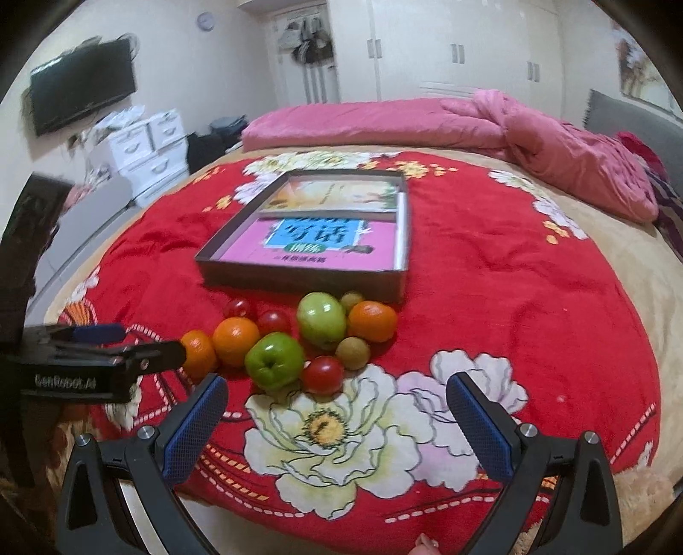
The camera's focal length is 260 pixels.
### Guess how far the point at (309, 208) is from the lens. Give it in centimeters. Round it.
35 cm

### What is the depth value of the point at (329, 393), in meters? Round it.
0.18 m

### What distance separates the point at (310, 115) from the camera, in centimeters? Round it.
77 cm

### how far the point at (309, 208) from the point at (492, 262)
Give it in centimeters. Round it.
25 cm

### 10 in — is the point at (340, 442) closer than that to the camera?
yes

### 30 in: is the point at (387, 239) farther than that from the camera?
no

